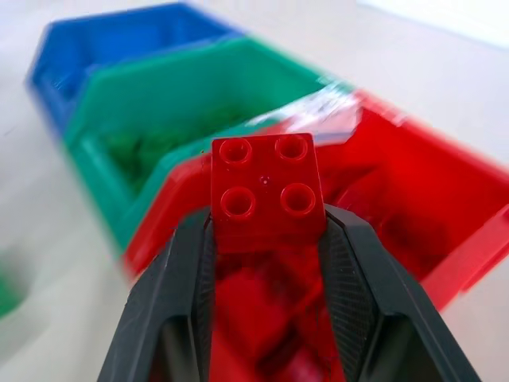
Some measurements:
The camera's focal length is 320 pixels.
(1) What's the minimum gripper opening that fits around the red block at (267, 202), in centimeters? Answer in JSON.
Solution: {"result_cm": 3.1}
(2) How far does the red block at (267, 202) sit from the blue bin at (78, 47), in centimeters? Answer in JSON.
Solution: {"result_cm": 30.6}
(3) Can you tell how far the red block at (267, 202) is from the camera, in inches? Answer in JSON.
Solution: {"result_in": 3.5}
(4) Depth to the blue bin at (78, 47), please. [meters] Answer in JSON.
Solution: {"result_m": 0.300}
